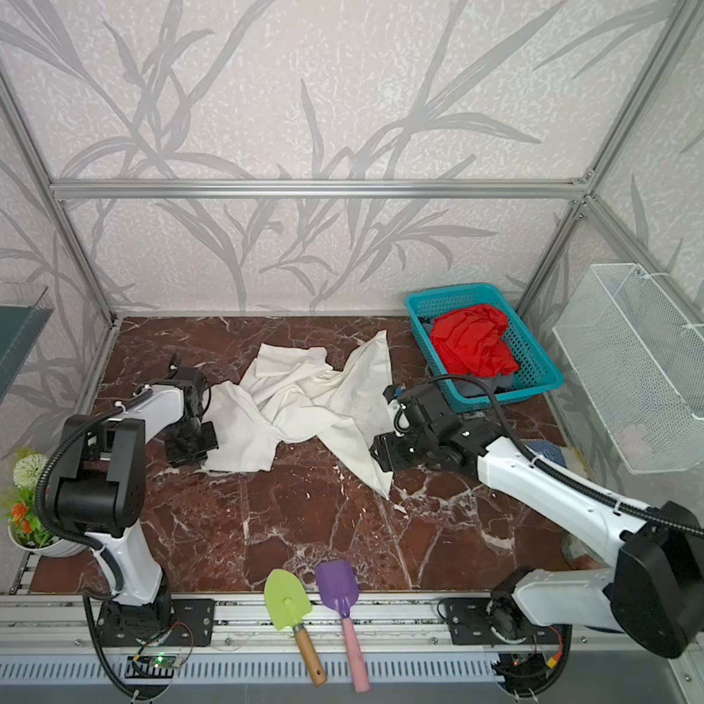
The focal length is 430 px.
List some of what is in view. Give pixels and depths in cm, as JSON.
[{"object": "purple toy shovel", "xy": [337, 580], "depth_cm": 79.0}, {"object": "red t-shirt", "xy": [468, 343], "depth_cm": 103.1}, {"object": "pink object in wire basket", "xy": [630, 443], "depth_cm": 75.1}, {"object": "aluminium frame crossbar", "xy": [544, 189], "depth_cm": 97.4}, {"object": "small green circuit board", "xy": [153, 666], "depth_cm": 72.1}, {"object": "green toy shovel", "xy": [287, 606], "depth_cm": 76.3}]
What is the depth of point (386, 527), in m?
0.862
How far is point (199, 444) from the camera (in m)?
0.852
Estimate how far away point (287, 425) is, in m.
0.998
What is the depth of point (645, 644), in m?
0.444
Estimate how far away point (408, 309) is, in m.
1.124
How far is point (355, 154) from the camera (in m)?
0.942
